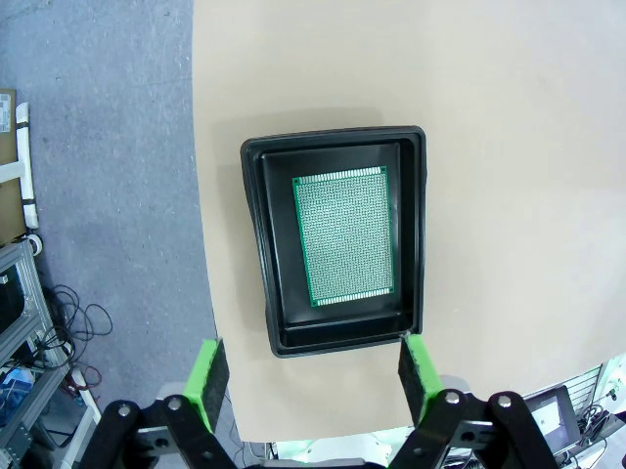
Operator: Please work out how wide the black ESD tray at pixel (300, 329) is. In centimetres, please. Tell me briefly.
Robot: Edge to edge, the black ESD tray at pixel (300, 329) spans 13.1 centimetres.
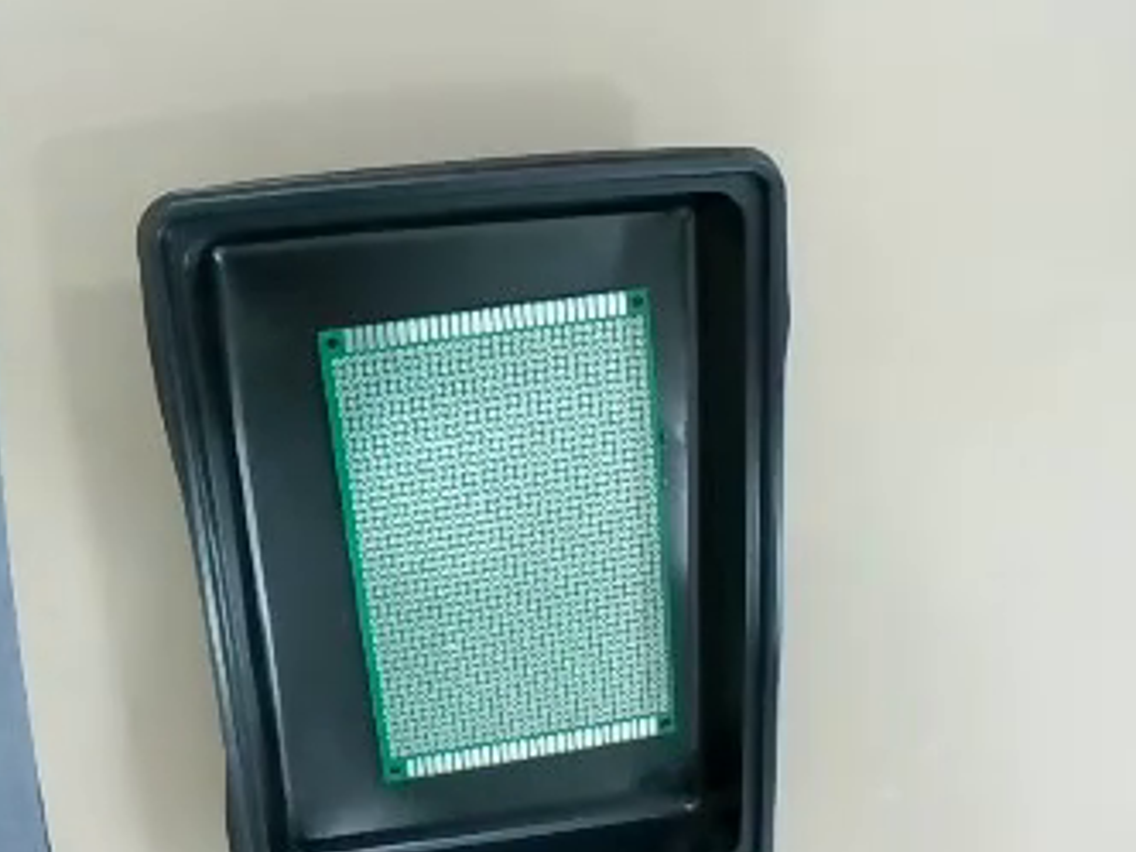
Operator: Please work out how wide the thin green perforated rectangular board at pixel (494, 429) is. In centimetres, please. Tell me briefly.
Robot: Edge to edge, the thin green perforated rectangular board at pixel (494, 429) spans 7.9 centimetres.
